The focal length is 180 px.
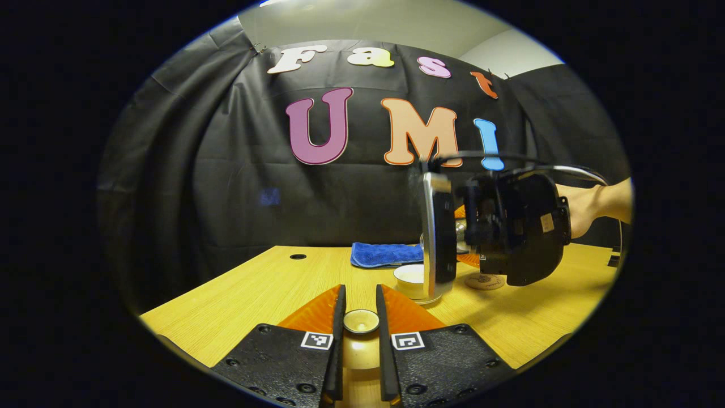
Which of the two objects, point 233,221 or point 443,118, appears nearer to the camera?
point 233,221

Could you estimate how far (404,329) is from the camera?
79 millimetres

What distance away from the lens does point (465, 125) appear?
2.061 ft

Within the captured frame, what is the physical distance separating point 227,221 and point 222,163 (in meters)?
0.25

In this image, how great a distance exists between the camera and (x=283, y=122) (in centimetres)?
59.3

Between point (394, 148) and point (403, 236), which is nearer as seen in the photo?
point (394, 148)

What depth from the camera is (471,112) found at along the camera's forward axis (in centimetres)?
62.7

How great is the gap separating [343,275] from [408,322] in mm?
326

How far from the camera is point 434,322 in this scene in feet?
0.28

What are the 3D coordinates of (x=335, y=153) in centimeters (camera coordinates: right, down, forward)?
(-8.6, -20.1, 55.9)

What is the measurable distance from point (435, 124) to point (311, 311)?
2.501ft

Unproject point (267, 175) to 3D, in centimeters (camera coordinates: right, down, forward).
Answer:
(-35.6, -13.7, 61.0)

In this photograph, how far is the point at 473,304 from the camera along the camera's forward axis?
8.36 inches

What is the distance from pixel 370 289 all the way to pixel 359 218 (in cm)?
35.9

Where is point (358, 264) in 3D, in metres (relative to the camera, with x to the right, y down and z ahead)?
(-0.008, 0.162, 0.439)

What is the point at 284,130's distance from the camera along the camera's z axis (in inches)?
23.50

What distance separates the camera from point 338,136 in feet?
1.73

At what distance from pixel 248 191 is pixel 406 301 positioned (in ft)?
2.23

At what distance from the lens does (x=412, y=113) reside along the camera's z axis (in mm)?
594

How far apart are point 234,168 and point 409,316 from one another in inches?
28.85
